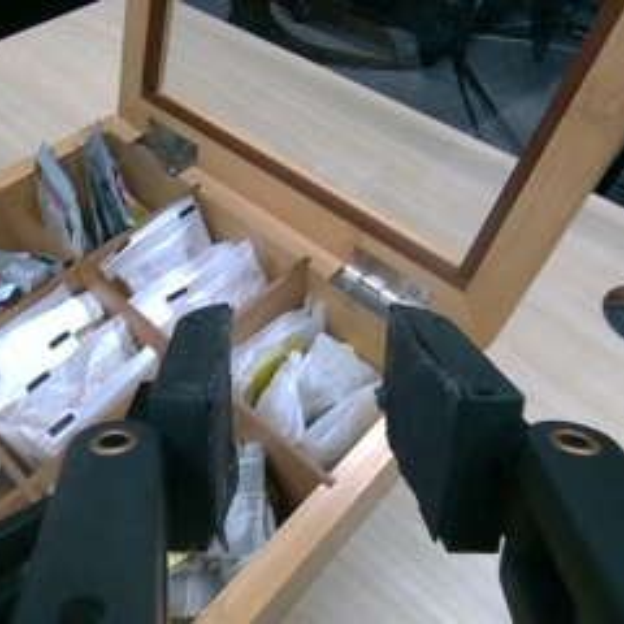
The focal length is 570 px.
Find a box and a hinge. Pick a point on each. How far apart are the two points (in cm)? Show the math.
Box: pixel (349, 253), depth ~ 24.1 cm
Hinge: pixel (373, 282), depth ~ 23.6 cm
Difference across the image ~ 1.5 cm
Depth difference = 24.1 - 23.6 = 0.5 cm
Distance = sqrt(difference across the image**2 + depth difference**2) = sqrt(1.5**2 + 0.5**2) = 1.6 cm
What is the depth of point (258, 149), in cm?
26.5
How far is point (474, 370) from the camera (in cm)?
7.8
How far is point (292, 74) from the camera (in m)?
0.24
